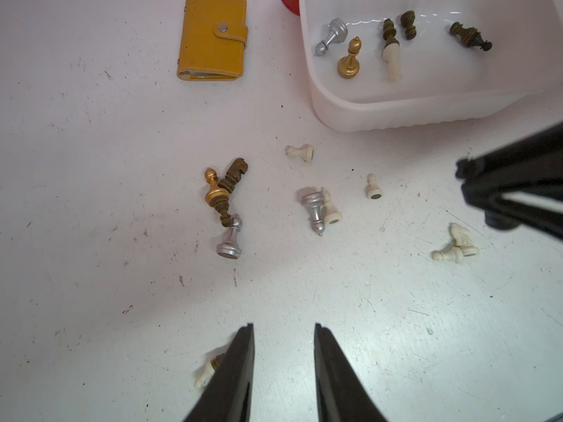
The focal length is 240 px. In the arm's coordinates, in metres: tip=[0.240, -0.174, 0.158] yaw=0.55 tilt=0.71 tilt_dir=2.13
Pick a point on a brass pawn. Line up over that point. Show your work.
Brass pawn: pixel (408, 16)
Where the gripper would land: (283, 298)
Offset right in the picture ≈ 0.153 m
Offset up in the picture ≈ 0.303 m
Picture right, in the arm's axes = (cos(yaw), sin(yaw)) = (cos(0.55), sin(0.55)) = (0.853, 0.523)
Picture up, in the arm's axes = (-sin(yaw), cos(yaw)) = (-0.523, 0.853)
Move = offset right × picture right + offset up × picture up = 0.153 × (0.853, 0.523) + 0.303 × (-0.523, 0.853) = (-0.028, 0.338) m
New position = tip + move = (0.240, -0.174) + (-0.028, 0.338) = (0.212, 0.164) m
Length of the move = √((-0.028)² + 0.338²) = 0.339 m
Lined up before the move (within 0.02 m)? 0.339 ≥ 0.02, so no
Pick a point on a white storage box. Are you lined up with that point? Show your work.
White storage box: pixel (457, 82)
Where the gripper would land: (283, 298)
Offset right in the picture ≈ 0.210 m
Offset up in the picture ≈ 0.227 m
Picture right, in the arm's axes = (cos(yaw), sin(yaw)) = (cos(0.55), sin(0.55)) = (0.853, 0.523)
Picture up, in the arm's axes = (-sin(yaw), cos(yaw)) = (-0.523, 0.853)
Move = offset right × picture right + offset up × picture up = 0.210 × (0.853, 0.523) + 0.227 × (-0.523, 0.853) = (0.060, 0.303) m
New position = tip + move = (0.240, -0.174) + (0.060, 0.303) = (0.300, 0.129) m
Length of the move = √(0.060² + 0.303²) = 0.309 m
Lined up (within 0.02 m)? 0.309 ≥ 0.02, so no
